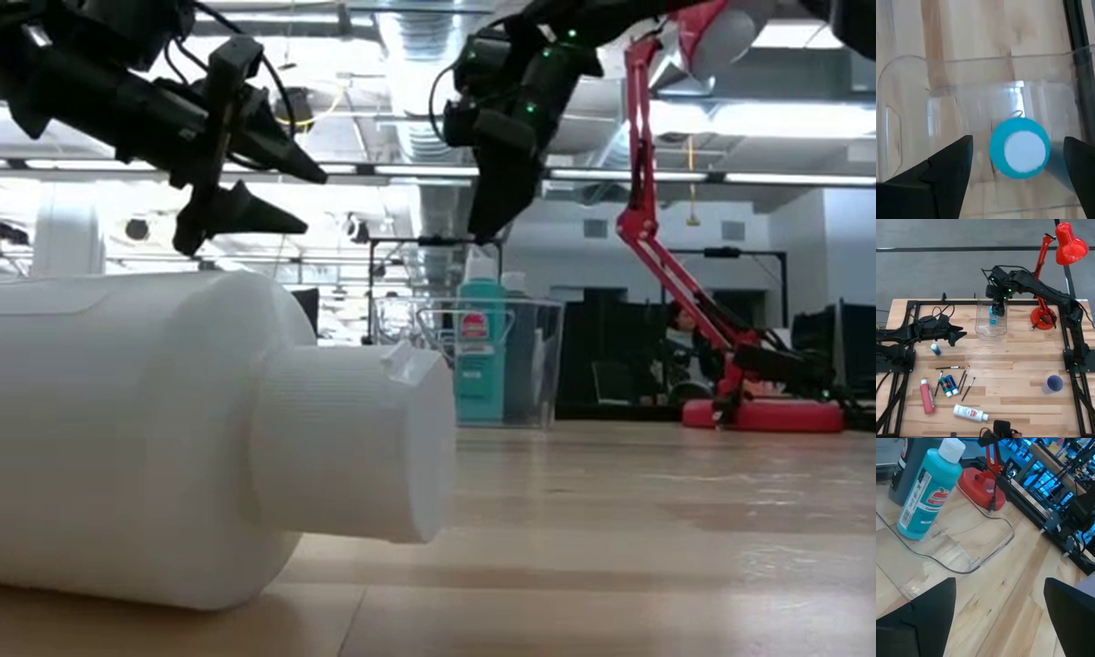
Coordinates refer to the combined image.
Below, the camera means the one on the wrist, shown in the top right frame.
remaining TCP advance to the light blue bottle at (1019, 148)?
2.3 centimeters

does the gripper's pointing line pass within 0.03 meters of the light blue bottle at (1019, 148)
yes

